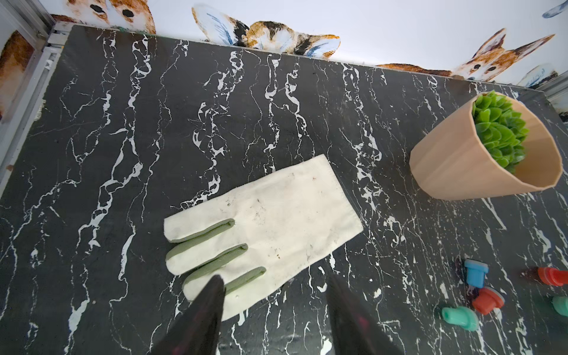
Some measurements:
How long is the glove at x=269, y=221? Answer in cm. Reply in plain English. The longest side of the glove at x=269, y=221 is approximately 21.9 centimetres.
